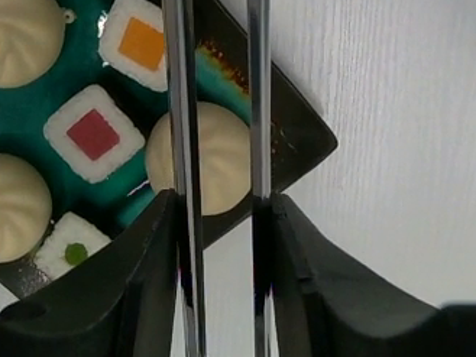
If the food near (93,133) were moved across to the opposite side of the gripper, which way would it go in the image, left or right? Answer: Right.
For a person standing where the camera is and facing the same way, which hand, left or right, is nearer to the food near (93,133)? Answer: Left.
